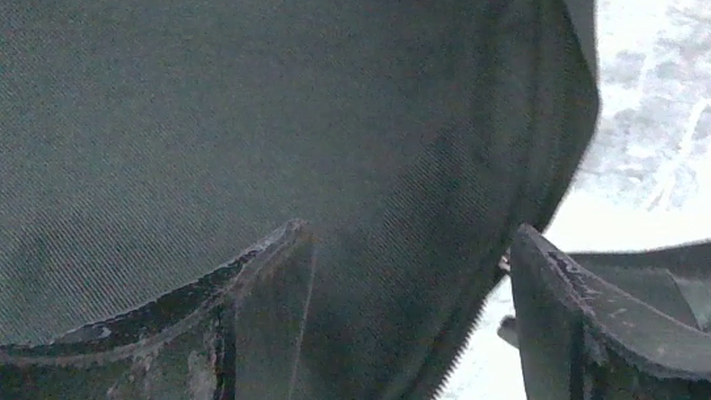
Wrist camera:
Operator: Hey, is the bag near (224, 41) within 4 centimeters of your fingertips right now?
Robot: no
